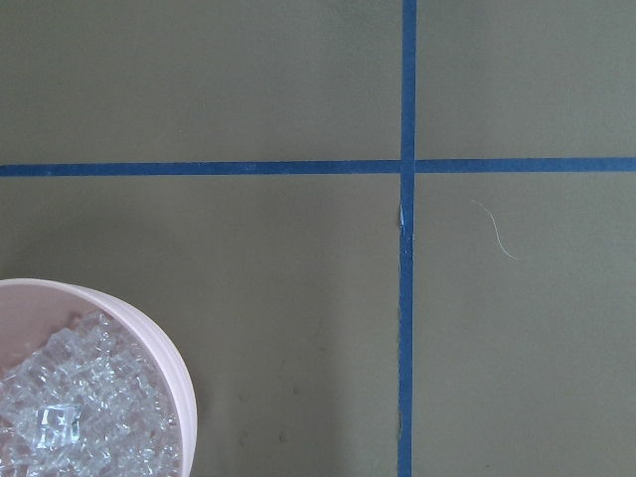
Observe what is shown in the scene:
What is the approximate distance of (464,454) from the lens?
0.342 metres

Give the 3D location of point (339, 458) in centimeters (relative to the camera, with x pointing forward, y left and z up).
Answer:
(35.1, -1.5, -17.0)

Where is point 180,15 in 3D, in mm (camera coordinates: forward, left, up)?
(367, 111, 177)

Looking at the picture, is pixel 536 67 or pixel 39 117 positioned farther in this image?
pixel 39 117

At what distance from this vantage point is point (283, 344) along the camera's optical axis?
0.357 m

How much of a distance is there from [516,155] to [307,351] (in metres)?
0.215

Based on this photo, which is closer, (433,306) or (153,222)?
(433,306)

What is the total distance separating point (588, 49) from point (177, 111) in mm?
314

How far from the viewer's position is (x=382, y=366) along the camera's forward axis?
349 mm

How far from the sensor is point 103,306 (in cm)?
26.9

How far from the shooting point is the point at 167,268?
367 mm

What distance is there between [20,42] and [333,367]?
371 millimetres

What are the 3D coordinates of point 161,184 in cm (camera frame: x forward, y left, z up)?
(36.8, 12.6, 4.2)

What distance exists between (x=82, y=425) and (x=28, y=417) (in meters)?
0.042

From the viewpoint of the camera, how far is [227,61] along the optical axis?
0.362 m

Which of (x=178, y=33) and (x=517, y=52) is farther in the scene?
(x=178, y=33)

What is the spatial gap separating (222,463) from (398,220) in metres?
0.235

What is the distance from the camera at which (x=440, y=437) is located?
0.344 meters

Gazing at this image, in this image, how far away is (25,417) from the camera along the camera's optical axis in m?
0.322

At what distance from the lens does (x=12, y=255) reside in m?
0.381

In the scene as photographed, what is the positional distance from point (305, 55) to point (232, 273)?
0.589 feet
